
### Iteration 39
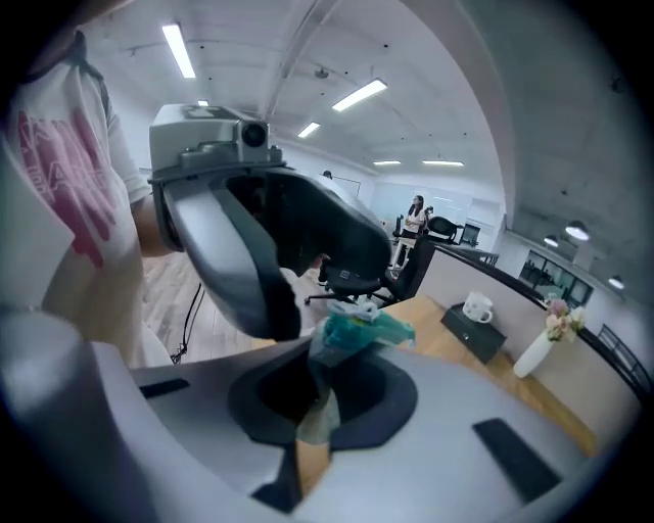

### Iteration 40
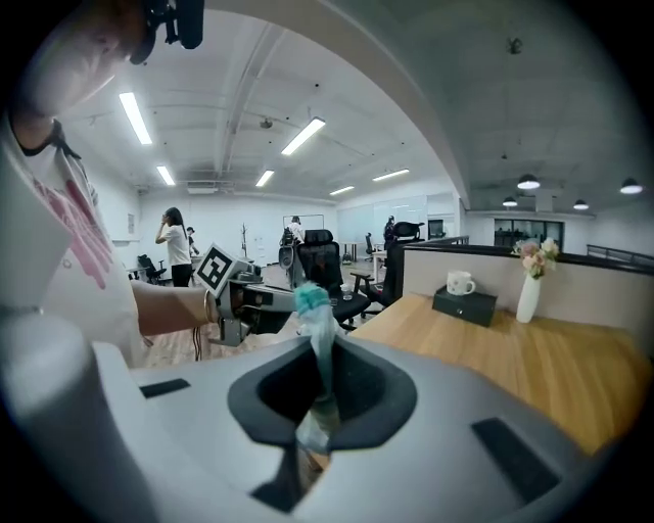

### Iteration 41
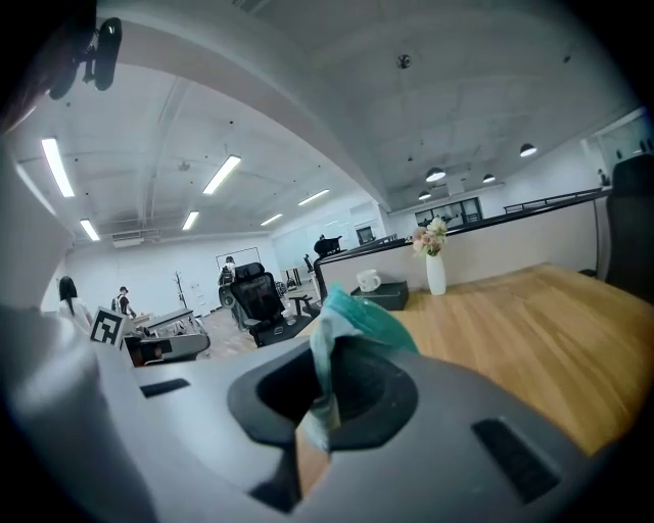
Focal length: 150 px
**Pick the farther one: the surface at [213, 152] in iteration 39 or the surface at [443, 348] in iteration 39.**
The surface at [443, 348] in iteration 39.

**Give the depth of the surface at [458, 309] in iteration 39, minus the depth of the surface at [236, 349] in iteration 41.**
-4.7 ft.

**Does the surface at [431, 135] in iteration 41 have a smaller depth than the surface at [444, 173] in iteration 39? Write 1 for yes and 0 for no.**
1

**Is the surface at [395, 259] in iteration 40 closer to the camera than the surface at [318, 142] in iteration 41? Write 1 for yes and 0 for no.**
1

